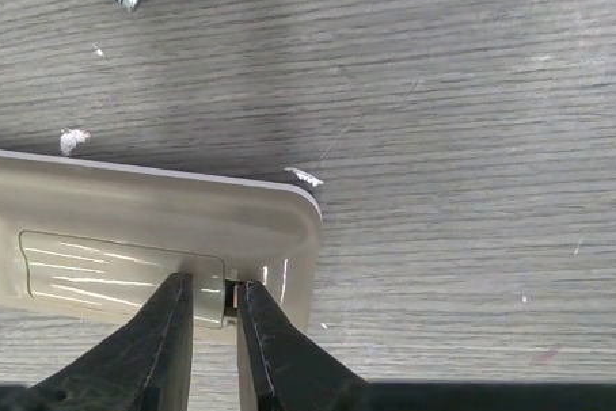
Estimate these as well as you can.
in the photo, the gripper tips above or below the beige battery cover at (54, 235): below
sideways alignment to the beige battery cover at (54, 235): left 0.04 m
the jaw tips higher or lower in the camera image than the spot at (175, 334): higher
